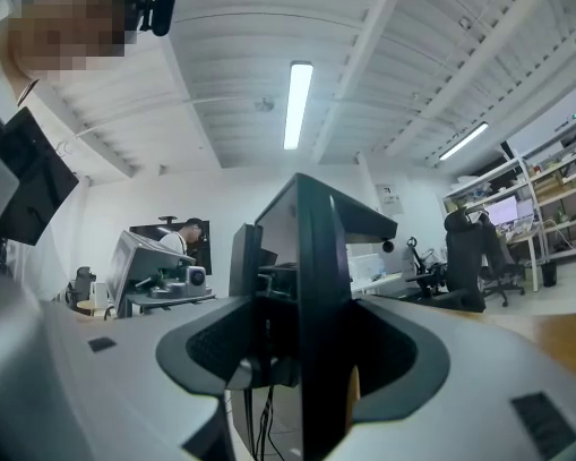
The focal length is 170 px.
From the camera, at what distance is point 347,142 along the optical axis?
8.749ft

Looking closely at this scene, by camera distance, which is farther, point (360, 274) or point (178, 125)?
point (178, 125)

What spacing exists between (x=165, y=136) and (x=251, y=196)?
5.424 feet

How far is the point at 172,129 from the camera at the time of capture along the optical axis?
6.326 feet

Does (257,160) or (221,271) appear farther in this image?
(257,160)

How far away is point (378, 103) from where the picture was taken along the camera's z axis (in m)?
1.75

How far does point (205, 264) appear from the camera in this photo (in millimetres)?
2088

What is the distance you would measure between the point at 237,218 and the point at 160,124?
1.79 meters

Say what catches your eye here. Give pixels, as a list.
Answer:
- thin black cord (264, 426)

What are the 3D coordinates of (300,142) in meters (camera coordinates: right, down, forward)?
(0.198, -1.469, 2.600)

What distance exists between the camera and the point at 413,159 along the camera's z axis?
3288 mm

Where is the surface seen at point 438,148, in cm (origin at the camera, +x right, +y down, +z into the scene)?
(350.4, -182.0, 284.2)

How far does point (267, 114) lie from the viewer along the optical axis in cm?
197.1

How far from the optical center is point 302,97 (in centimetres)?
130.7

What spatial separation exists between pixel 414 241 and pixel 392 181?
1240 millimetres

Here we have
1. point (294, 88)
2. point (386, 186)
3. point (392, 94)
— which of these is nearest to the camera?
point (294, 88)

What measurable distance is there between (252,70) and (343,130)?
1.66m

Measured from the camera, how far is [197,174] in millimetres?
2763
